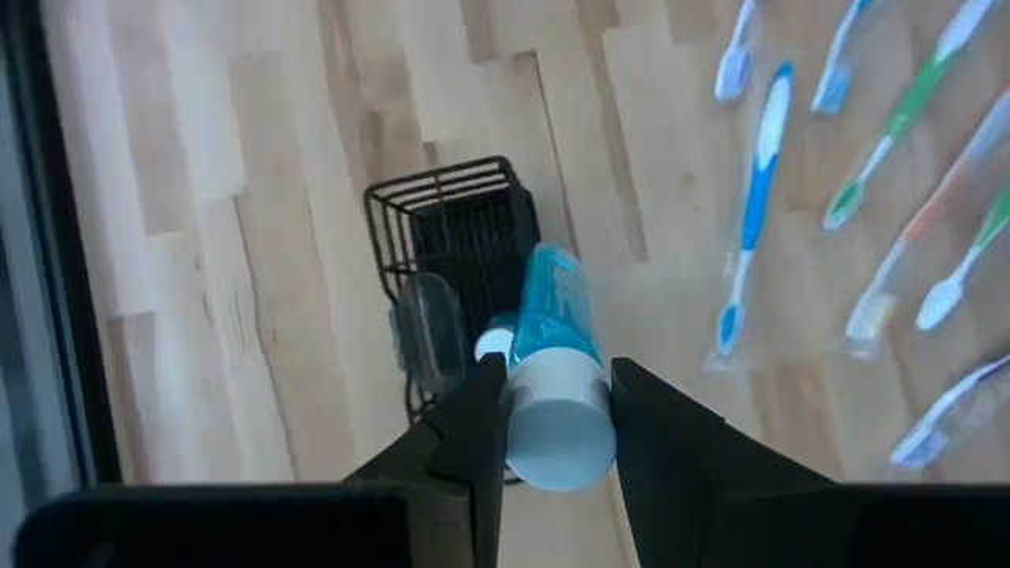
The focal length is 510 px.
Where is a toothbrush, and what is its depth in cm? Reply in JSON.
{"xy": [780, 93], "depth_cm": 31.6}
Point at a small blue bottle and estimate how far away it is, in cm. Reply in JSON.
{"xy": [562, 440], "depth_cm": 9.0}
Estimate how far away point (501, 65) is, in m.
0.344
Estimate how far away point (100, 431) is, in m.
0.355
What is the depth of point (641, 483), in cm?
8.0
